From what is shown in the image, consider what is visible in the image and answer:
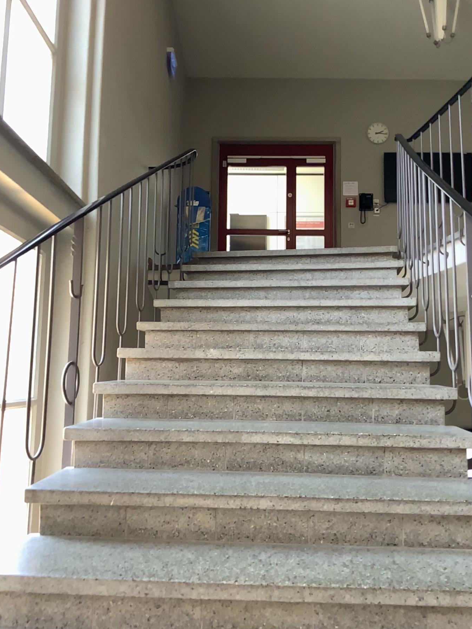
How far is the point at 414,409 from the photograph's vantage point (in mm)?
2421

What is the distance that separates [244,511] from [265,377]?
92cm

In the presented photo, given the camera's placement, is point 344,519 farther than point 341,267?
No

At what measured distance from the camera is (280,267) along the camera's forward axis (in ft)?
13.6

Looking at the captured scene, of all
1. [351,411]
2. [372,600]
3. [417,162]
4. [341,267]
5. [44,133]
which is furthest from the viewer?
[341,267]

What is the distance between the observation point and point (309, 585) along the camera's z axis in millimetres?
1522

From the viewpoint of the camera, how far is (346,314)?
10.4 ft

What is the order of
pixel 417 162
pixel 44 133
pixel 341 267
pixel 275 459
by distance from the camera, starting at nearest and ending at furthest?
pixel 275 459 → pixel 44 133 → pixel 417 162 → pixel 341 267

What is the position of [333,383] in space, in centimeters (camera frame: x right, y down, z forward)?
(45, 31, 256)

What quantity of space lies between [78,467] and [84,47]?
8.49 ft

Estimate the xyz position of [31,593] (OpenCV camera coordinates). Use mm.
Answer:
(-571, 777, 1581)

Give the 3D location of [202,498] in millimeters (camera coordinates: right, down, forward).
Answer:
(-112, 609, 1865)

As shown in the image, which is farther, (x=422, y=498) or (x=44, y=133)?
(x=44, y=133)

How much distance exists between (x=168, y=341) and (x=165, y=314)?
0.76 ft

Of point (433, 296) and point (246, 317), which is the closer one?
point (433, 296)

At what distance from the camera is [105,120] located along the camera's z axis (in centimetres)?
374

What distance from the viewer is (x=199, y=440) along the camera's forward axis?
7.18 feet

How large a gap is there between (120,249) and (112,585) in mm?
2021

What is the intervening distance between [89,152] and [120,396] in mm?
1646

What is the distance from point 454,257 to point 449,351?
1.42 feet

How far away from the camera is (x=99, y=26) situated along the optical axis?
11.4 feet

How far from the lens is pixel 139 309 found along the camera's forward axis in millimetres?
4159

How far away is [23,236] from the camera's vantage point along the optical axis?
2697 mm
